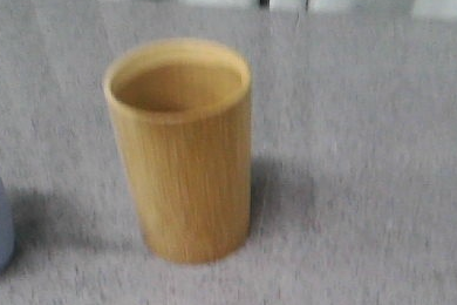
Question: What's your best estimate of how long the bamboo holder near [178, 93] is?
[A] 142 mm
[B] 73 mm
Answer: [A] 142 mm

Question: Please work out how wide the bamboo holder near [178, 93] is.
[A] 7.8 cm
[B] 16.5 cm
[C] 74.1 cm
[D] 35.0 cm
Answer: [A] 7.8 cm

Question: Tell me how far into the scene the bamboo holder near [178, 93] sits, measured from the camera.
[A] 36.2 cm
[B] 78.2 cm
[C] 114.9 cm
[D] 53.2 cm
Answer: [A] 36.2 cm

